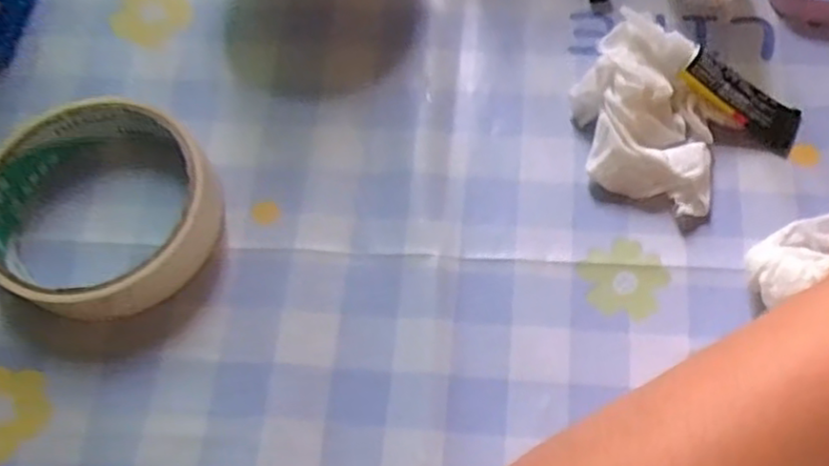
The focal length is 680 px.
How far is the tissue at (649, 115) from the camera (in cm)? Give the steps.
Edges: (634, 10), (634, 199)
Real size ~ 7.4 cm
Size in the image = 199 - 10 = 189 px
Depth = focal length * real size / size in the image = 680 * 7.4 / 189 = 26.6 cm
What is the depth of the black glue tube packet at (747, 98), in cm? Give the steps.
Edges: (686, 66), (795, 139)
Real size ~ 5.2 cm
Size in the image = sqrt((795 - 686)**2 + (139 - 66)**2) = 131 px
Depth = focal length * real size / size in the image = 680 * 5.2 / 131 = 27.0 cm
